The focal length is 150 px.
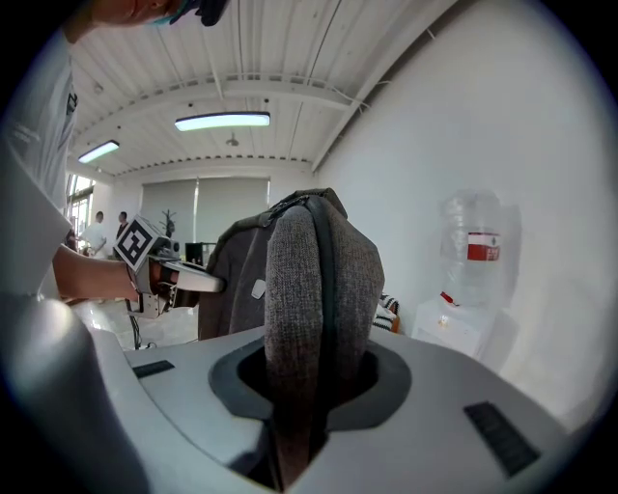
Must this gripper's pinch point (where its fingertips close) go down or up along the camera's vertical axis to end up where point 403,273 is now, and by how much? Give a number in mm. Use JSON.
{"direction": "down", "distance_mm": 142}

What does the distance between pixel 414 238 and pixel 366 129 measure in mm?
1381

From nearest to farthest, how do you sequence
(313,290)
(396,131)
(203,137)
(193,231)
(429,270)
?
(313,290) → (429,270) → (396,131) → (203,137) → (193,231)

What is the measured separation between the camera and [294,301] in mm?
60

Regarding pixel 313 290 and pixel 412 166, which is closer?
pixel 313 290

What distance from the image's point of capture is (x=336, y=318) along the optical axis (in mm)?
63

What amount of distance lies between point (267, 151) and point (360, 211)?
2332 mm

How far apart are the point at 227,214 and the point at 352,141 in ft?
9.146

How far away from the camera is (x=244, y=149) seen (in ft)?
7.799

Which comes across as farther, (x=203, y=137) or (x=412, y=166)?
(x=203, y=137)

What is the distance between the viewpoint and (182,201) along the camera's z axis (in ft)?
8.561

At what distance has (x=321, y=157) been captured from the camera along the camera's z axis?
2519 millimetres

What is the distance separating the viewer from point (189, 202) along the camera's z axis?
8.735ft

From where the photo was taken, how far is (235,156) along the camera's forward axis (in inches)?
102.65

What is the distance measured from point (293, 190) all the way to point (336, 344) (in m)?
3.324

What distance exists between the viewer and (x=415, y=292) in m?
0.860

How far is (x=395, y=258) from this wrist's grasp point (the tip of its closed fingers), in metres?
1.182

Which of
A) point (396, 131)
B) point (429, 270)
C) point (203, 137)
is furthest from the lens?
point (203, 137)

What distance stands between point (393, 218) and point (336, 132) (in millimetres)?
1611

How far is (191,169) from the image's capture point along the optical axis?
243.6 cm

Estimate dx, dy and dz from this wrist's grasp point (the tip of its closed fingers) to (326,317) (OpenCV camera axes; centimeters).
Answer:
(1.4, -2.1, -4.3)

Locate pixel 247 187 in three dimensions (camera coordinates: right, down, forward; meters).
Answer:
(-1.440, -1.352, 2.991)

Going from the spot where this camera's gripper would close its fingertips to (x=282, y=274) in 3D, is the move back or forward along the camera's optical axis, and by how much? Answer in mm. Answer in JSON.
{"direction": "back", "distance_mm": 44}

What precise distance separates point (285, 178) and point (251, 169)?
0.774 metres

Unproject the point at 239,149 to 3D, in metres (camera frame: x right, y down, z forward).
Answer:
(-1.403, -1.932, 2.365)

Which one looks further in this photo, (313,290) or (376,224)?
(376,224)

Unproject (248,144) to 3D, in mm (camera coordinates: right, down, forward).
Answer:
(-1168, -1919, 2245)
